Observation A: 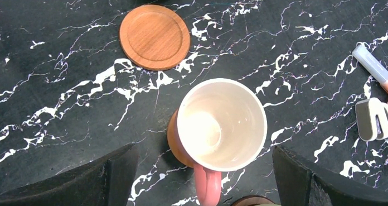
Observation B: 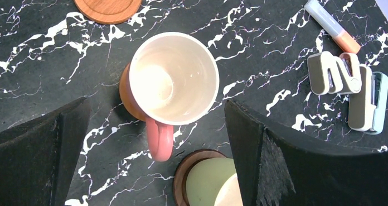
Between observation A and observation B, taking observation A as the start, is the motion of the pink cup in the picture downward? No.
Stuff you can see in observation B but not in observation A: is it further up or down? Down.
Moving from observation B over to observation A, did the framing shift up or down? Up.
